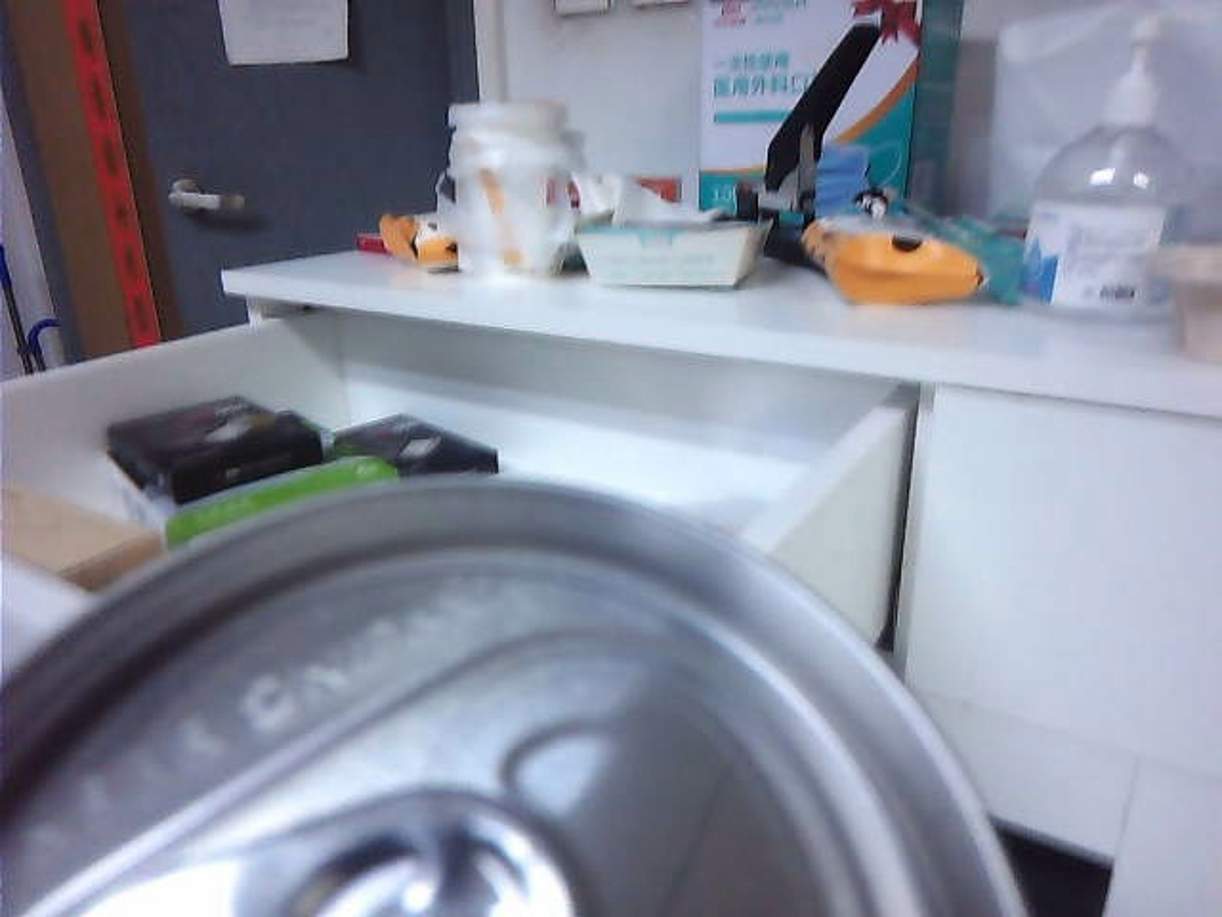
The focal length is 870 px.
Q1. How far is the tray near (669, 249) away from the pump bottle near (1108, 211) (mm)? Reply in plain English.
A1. Estimated: 269 mm.

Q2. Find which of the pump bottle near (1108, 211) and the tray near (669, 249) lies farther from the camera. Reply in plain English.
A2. The tray, by depth.

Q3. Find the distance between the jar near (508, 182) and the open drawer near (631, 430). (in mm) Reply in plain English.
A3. roughly 217 mm

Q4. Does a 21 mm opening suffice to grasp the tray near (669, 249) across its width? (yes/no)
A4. No.

